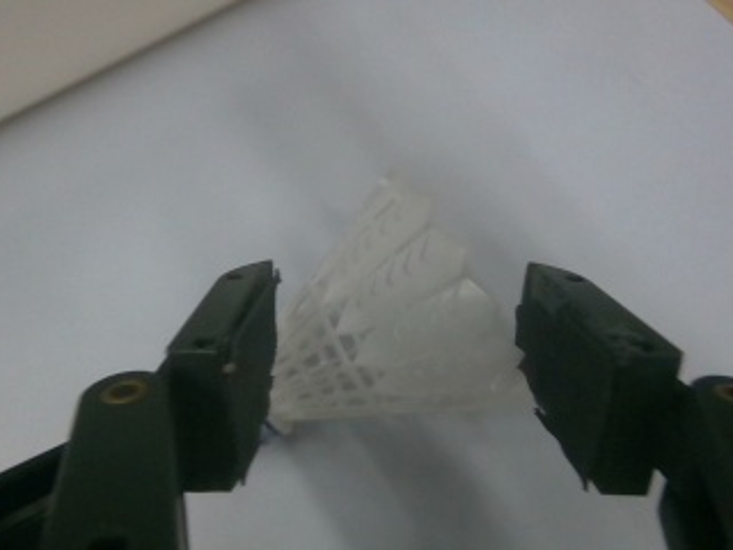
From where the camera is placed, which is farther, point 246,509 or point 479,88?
point 479,88

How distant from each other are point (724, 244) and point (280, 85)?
162mm

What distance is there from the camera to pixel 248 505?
132 mm

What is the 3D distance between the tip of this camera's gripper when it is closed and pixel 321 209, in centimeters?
5.9

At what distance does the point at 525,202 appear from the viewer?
0.17 m

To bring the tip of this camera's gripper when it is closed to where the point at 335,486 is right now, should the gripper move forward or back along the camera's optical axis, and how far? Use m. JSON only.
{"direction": "forward", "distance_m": 0.024}

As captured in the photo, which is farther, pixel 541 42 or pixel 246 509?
pixel 541 42

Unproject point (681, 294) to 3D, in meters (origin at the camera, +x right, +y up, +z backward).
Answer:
(0.103, -0.006, -0.165)

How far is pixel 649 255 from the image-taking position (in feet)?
0.55

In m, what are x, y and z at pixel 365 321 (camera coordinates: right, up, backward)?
(0.000, -0.010, -0.105)

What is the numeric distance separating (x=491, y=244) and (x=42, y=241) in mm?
141

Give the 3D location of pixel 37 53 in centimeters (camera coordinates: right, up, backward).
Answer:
(-9.4, 6.3, -13.7)

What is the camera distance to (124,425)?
6.0 cm

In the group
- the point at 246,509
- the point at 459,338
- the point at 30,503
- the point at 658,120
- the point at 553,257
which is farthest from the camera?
the point at 658,120

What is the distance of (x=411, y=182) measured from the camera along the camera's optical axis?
6.60 inches

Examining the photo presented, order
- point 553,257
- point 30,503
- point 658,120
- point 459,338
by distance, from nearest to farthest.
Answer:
point 30,503
point 459,338
point 553,257
point 658,120

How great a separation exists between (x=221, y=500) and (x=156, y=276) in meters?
0.07

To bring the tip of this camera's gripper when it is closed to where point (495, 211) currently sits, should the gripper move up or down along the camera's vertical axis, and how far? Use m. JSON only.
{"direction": "up", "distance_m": 0.027}

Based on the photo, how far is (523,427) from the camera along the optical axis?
147mm

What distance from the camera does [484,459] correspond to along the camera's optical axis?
0.469 ft

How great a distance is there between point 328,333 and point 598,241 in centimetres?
10.7

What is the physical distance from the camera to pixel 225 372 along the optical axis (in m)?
0.07

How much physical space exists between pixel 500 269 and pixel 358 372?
0.07 meters

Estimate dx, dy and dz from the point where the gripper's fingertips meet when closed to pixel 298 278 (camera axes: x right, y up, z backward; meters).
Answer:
(-0.025, 0.005, -0.041)

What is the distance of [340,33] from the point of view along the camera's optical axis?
0.18 meters

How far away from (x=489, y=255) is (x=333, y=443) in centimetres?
7.6

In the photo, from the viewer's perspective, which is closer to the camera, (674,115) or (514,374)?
(514,374)
